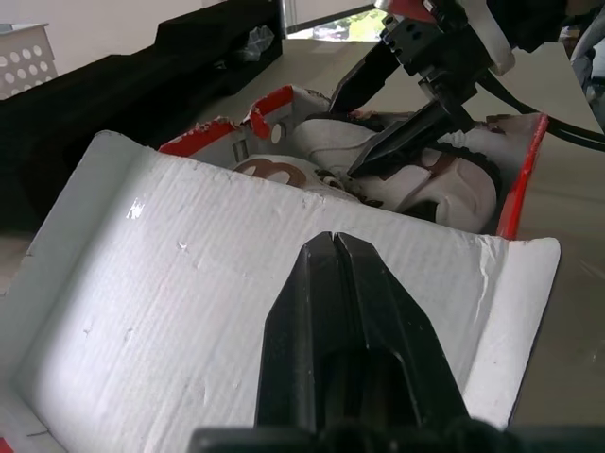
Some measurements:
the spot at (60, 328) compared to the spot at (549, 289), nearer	spot at (549, 289)
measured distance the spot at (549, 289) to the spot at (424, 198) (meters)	0.124
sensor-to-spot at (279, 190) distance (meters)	0.164
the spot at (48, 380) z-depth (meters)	0.165
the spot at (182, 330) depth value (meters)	0.151
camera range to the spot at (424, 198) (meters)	0.229
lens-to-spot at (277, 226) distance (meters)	0.156
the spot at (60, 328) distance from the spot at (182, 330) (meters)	0.070
